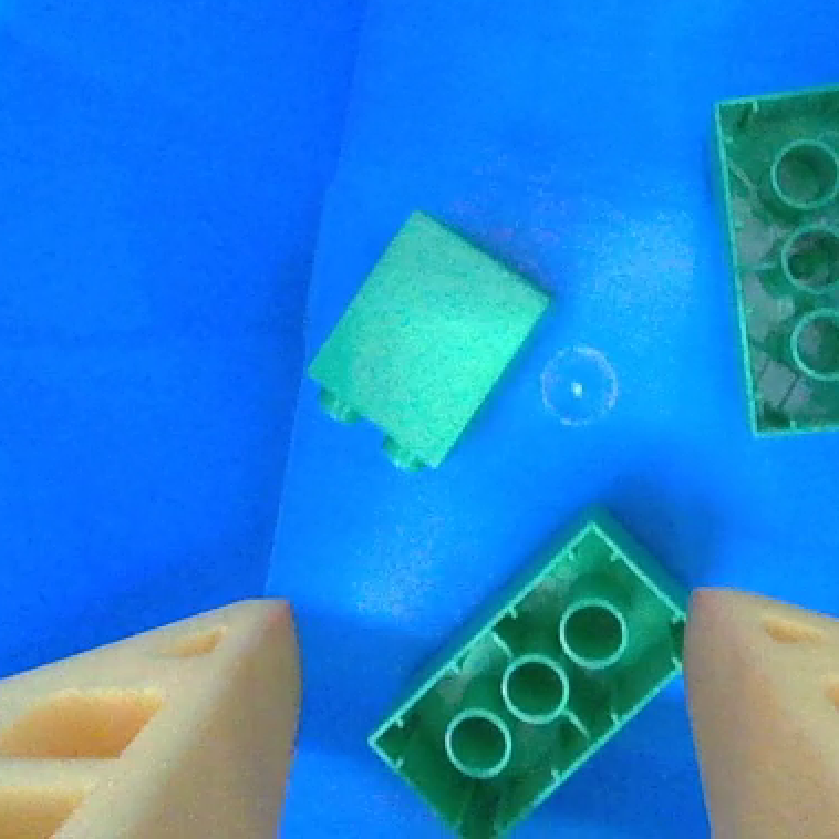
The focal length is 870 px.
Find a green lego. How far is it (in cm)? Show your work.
Location: (572, 656)
Edge pixels: (481, 621), (600, 745)
Span in the image = √((600 - 481)² + (745 - 621)²) = 172 px
Actual span ≈ 3.2 cm
Depth = focal length · actual span / span in the image = 870 · 3.2 / 172 = 16.2 cm
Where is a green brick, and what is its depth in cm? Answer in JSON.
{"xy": [806, 164], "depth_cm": 16.9}
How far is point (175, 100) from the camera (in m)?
0.131
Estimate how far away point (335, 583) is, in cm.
19.6
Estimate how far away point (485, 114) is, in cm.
19.3
